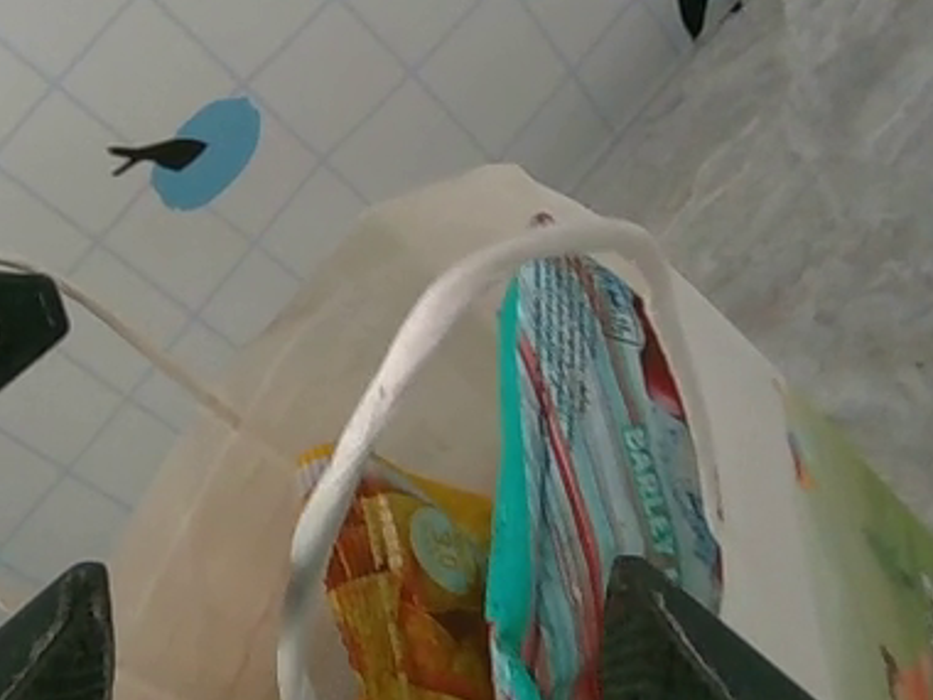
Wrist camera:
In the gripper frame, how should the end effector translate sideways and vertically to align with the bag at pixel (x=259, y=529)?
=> left: 28mm / down: 125mm
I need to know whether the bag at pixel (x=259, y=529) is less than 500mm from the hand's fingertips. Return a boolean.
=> true
